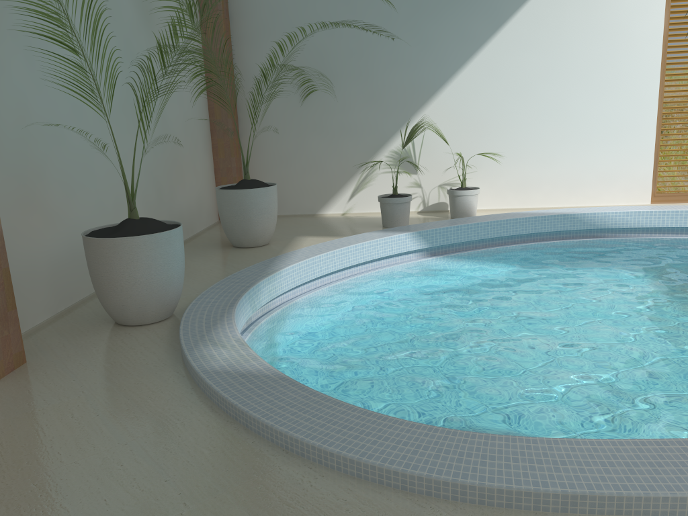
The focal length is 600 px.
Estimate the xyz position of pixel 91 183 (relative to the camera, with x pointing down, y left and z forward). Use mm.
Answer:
(-607, 2062, 4871)

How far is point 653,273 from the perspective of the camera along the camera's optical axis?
5649 mm

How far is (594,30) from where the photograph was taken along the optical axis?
7.35 m

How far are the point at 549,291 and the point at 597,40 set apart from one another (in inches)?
153

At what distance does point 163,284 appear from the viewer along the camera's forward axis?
400 centimetres

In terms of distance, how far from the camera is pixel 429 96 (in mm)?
7738

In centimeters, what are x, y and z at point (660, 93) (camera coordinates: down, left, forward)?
(-209, -403, 759)

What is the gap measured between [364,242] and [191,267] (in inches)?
67.6

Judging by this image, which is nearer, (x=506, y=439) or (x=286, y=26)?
(x=506, y=439)

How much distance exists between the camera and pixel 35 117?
416cm

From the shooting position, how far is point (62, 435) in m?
2.68

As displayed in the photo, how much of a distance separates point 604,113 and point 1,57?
6.68 meters

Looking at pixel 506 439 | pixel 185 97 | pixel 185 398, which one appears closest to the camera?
pixel 506 439

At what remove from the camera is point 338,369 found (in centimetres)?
385

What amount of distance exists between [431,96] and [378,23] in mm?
1131

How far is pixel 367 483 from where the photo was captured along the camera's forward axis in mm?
2222

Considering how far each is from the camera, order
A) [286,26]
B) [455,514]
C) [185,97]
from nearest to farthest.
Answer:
[455,514] < [185,97] < [286,26]

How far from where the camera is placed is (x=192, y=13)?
356 cm

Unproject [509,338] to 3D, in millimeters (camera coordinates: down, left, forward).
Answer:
(571, -1178, 4236)

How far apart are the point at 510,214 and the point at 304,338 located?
377 cm

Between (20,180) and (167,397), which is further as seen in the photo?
(20,180)

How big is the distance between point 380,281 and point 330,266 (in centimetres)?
53

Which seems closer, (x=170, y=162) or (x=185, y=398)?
(x=185, y=398)
